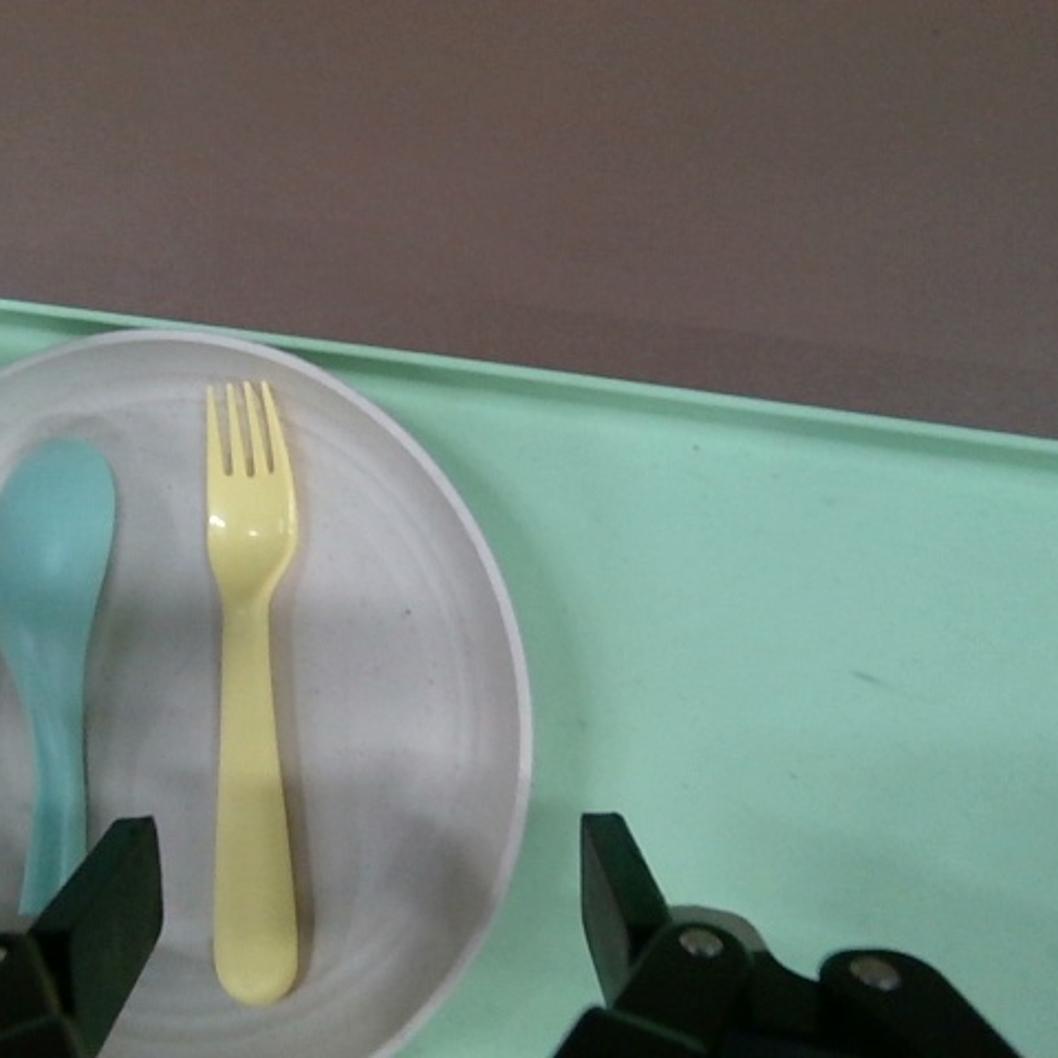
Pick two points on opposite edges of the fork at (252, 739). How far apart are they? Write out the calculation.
Real size ≈ 15.7 cm
Edge pixels: (252, 386), (252, 1003)
Size in the image = 1003 - 386 = 617 px
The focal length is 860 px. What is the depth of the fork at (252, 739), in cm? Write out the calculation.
Depth = focal length · real size / size in the image = 860 · 15.7 / 617 = 21.9 cm
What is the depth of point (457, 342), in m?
0.23
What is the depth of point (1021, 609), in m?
0.20
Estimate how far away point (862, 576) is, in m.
0.21
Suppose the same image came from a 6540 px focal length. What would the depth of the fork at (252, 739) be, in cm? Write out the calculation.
Depth = focal length · real size / size in the image = 6540 · 15.7 / 617 = 166.4 cm
